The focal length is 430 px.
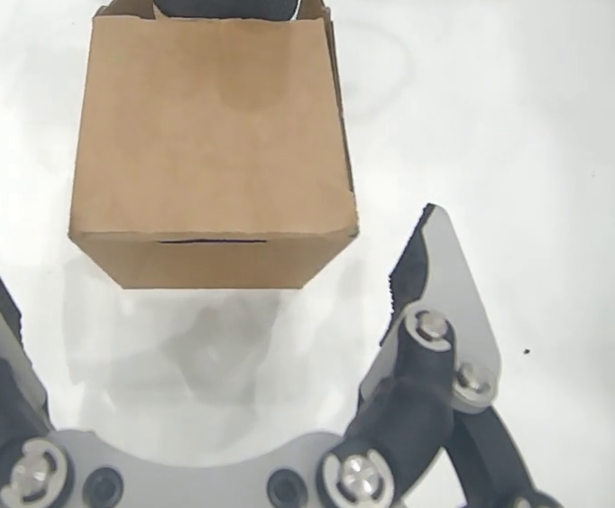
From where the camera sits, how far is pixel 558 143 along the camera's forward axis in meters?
0.256

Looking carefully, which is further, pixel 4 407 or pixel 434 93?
pixel 434 93

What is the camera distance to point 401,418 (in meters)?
0.075

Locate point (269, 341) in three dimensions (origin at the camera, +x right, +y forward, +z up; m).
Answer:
(-0.017, 0.193, -0.037)

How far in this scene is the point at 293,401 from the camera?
0.189m

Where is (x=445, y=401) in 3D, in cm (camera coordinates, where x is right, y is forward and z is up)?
(2.2, 8.0, -2.3)

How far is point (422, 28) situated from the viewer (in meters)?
0.261

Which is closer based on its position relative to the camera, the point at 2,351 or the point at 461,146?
the point at 2,351

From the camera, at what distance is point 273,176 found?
12.5 cm

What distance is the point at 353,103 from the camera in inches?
9.28

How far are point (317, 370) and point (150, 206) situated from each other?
0.364 feet

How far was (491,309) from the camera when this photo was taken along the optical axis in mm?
220

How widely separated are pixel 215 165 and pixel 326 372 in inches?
4.30

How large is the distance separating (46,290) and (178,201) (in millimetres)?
102

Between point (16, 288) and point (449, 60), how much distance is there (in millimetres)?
260

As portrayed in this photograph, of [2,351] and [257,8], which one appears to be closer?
[2,351]

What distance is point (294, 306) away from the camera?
0.199 meters

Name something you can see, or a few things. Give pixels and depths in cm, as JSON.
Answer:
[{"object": "carton", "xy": [210, 145], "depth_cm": 12.3}]
